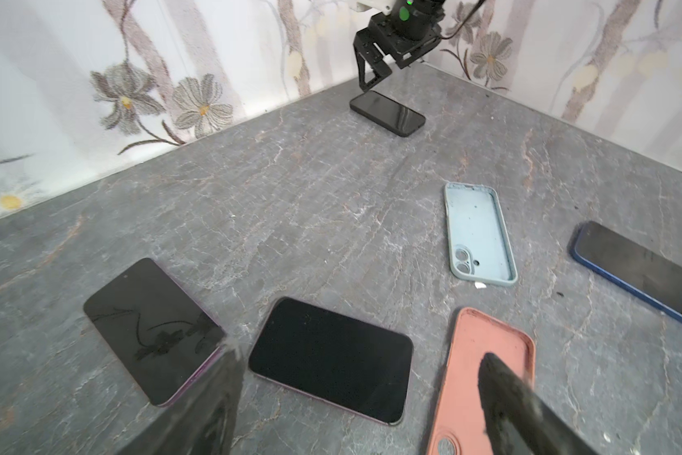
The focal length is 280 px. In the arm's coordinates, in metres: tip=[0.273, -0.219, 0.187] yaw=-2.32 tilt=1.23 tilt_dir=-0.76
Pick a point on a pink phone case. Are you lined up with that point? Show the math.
Pink phone case: pixel (480, 334)
Spot straight below the gripper: (354, 437)
Offset right in the image ≈ 0.128 m
Offset up in the image ≈ 0.075 m
Image right, in the arm's axes = (cos(yaw), sin(yaw)) = (cos(-2.32), sin(-2.32)) = (-0.681, -0.732)
Image up, in the arm's axes = (-sin(yaw), cos(yaw)) = (0.732, -0.681)
Move = offset right × image right + offset up × image up = 0.128 × (-0.681, -0.732) + 0.075 × (0.732, -0.681) = (-0.032, -0.145) m
New position = tip + move = (0.273, -0.219) + (-0.032, -0.145) = (0.241, -0.364) m
Length of the move = √((-0.032)² + (-0.145)²) = 0.148 m
Lined up (within 0.02 m)? 0.148 ≥ 0.02, so no
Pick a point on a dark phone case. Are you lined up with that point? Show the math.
Dark phone case: pixel (582, 261)
Spot straight below the gripper: (354, 437)
Offset right in the image ≈ 0.274 m
Offset up in the image ≈ 0.154 m
Image right, in the arm's axes = (cos(yaw), sin(yaw)) = (cos(-2.32), sin(-2.32)) = (-0.681, -0.732)
Image up, in the arm's axes = (-sin(yaw), cos(yaw)) = (0.732, -0.681)
Move = offset right × image right + offset up × image up = 0.274 × (-0.681, -0.732) + 0.154 × (0.732, -0.681) = (-0.074, -0.305) m
New position = tip + move = (0.273, -0.219) + (-0.074, -0.305) = (0.199, -0.524) m
Length of the move = √((-0.074)² + (-0.305)²) = 0.314 m
Lined up (within 0.02 m)? 0.314 ≥ 0.02, so no
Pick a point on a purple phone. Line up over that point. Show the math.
Purple phone: pixel (163, 337)
Spot straight below the gripper: (354, 437)
Offset right in the image ≈ -0.183 m
Offset up in the image ≈ 0.072 m
Image right, in the arm's axes = (cos(yaw), sin(yaw)) = (cos(-2.32), sin(-2.32)) = (-0.681, -0.732)
Image up, in the arm's axes = (-sin(yaw), cos(yaw)) = (0.732, -0.681)
Move = offset right × image right + offset up × image up = -0.183 × (-0.681, -0.732) + 0.072 × (0.732, -0.681) = (0.177, 0.085) m
New position = tip + move = (0.273, -0.219) + (0.177, 0.085) = (0.450, -0.134) m
Length of the move = √(0.177² + 0.085²) = 0.196 m
Lined up before the move (within 0.02 m)? 0.196 ≥ 0.02, so no
